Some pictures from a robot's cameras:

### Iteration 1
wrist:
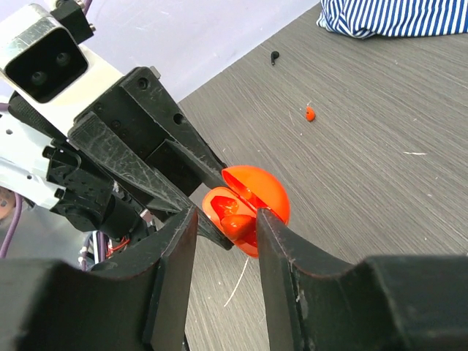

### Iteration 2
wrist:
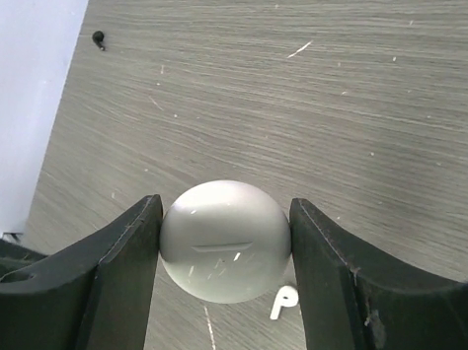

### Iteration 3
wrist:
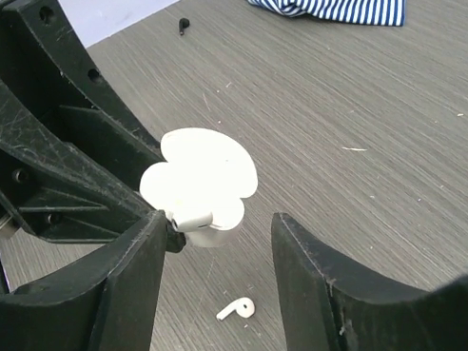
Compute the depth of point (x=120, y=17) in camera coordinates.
653mm, roughly.
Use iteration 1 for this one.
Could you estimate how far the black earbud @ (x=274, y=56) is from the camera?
It's roughly 583mm from the lens.
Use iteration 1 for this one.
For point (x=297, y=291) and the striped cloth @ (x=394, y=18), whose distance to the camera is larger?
The striped cloth @ (x=394, y=18) is the farther one.
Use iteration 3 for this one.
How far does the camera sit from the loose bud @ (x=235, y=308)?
Somewhere near 319mm.
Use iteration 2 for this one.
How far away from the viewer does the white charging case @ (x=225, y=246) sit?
It's about 137mm away.
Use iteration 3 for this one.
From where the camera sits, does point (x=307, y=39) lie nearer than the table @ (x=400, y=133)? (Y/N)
N
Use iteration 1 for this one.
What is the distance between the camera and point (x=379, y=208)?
344mm.
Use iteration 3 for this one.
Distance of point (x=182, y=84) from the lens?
Maybe 508mm.
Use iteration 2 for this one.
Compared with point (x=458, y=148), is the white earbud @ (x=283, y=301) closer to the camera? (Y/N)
N
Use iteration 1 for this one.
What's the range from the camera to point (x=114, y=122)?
194mm.
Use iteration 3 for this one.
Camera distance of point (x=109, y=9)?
About 633mm from the camera.
